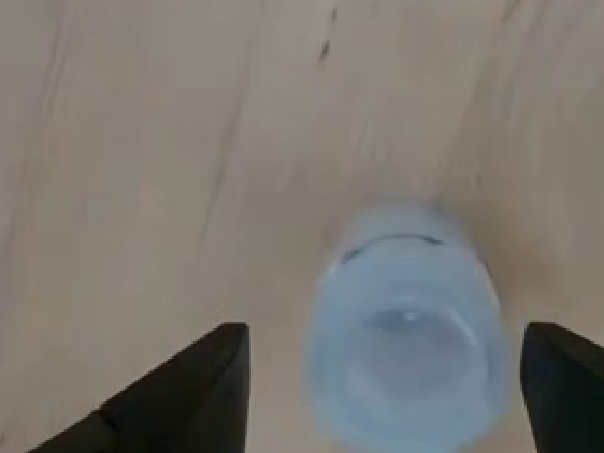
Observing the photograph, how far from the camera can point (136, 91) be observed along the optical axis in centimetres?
16.3

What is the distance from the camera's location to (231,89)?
0.525 ft

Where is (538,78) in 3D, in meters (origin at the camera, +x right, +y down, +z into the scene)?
(0.051, -0.032, 0.150)

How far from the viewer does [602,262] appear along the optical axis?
15.6 cm

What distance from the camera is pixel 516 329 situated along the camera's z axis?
16.2cm

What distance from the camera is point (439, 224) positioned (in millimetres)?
159

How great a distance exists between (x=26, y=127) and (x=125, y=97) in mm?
26

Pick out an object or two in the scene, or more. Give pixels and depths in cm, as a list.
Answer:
- pale bottle [405,331]: 10.5 cm

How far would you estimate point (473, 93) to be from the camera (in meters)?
0.15

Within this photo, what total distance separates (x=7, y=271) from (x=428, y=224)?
0.348 ft

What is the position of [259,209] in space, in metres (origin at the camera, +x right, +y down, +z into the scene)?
(-0.010, -0.004, 0.165)

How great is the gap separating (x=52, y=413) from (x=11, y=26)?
0.10 metres

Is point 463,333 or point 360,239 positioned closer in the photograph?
point 463,333

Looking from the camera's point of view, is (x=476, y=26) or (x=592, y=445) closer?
(x=592, y=445)

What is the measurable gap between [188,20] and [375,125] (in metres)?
0.05

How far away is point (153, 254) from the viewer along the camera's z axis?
17.1cm

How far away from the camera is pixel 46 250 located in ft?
0.57

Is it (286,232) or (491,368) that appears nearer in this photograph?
(491,368)
